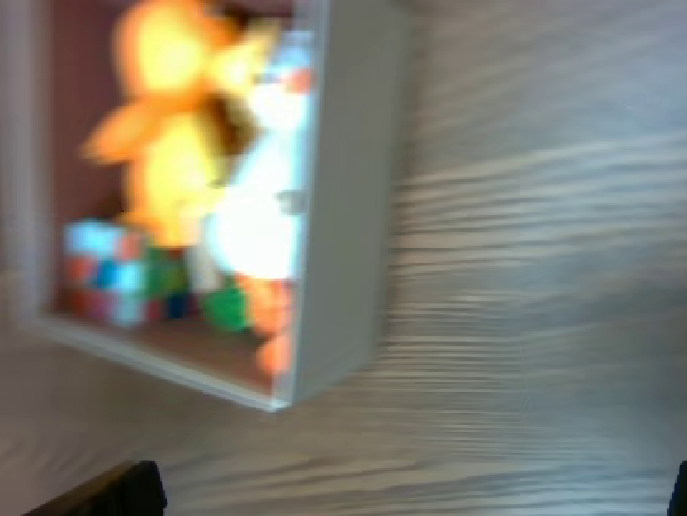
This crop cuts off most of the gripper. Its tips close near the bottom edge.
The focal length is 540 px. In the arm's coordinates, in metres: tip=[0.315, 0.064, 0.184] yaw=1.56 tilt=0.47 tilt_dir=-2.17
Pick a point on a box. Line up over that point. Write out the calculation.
Box: at (53, 68)
Where the gripper would land: (561, 303)
Gap right in the image ≈ -0.274 m
Gap up in the image ≈ 0.125 m
Image right, in the arm's axes = (cos(yaw), sin(yaw)) = (cos(1.56), sin(1.56)) = (0.011, 1.000)
Image up, in the arm's axes = (-sin(yaw), cos(yaw)) = (-1.000, 0.011)
Move = gap right × image right + gap up × image up = -0.274 × (0.011, 1.000) + 0.125 × (-1.000, 0.011) = (-0.128, -0.273) m
Goal = tip + move = (0.315, 0.064) + (-0.128, -0.273) = (0.187, -0.209) m
Length of the move = √((-0.128)² + (-0.273)²) = 0.302 m
Already lined up (within 0.02 m)? 0.302 ≥ 0.02, so no
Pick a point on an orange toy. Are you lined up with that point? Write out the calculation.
Orange toy: at (189, 60)
Where the gripper would land: (561, 303)
Gap right in the image ≈ -0.187 m
Gap up in the image ≈ 0.123 m
Image right, in the arm's axes = (cos(yaw), sin(yaw)) = (cos(1.56), sin(1.56)) = (0.011, 1.000)
Image up, in the arm's axes = (-sin(yaw), cos(yaw)) = (-1.000, 0.011)
Move = gap right × image right + gap up × image up = -0.187 × (0.011, 1.000) + 0.123 × (-1.000, 0.011) = (-0.125, -0.186) m
Goal = tip + move = (0.315, 0.064) + (-0.125, -0.186) = (0.190, -0.122) m
Length of the move = √((-0.125)² + (-0.186)²) = 0.224 m
Lined up (within 0.02 m)? 0.224 ≥ 0.02, so no
